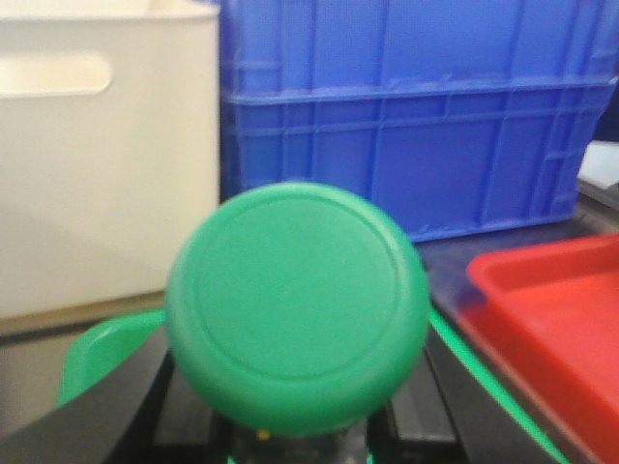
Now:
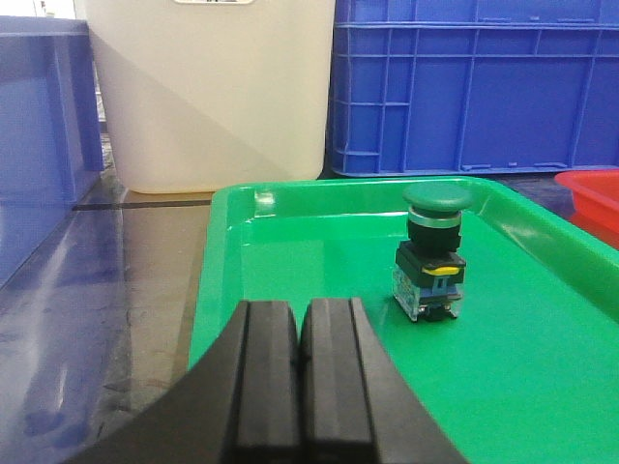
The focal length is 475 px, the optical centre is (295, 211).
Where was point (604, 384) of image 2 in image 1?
out of view
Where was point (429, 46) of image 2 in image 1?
[331, 118]
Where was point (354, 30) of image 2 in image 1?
[243, 107]
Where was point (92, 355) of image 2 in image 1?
out of view
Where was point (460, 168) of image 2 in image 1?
hidden
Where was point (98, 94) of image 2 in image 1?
out of view
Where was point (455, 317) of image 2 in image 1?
out of view
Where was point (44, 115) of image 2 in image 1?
out of view
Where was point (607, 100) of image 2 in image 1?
[518, 158]
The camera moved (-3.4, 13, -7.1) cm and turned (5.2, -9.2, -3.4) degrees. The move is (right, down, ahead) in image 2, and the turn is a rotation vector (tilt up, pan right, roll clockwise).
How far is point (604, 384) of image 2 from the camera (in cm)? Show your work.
Same point in image 1: out of view, so can't triangulate
Depth ≈ 23.1 cm
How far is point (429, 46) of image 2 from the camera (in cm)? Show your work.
Same point in image 1: (331, 118)
Lens distortion: small
Without the rotation = (331, 118) rotated by (-5.2, 9.2, 3.4) degrees = (413, 165)
Disparity in y = 165 - 46 = 119 px
Pixels from centre = 165 - 211 = -46 px
Depth = (focal length * move down - pixels from centre * move ahead) / disparity = (475 * 13 - (-46) * (-7.1)) / 119 = (6175 - 326.6) / 119 = 5848.4 / 119 = 49.1 cm
